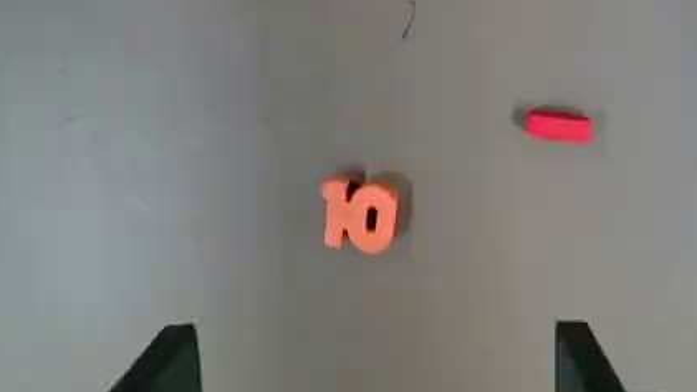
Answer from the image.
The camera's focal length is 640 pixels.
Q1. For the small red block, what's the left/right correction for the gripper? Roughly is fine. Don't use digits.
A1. Right by eight centimetres.

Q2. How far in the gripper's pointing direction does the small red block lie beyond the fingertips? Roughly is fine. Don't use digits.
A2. Seventeen centimetres.

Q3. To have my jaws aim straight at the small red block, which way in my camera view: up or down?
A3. Up.

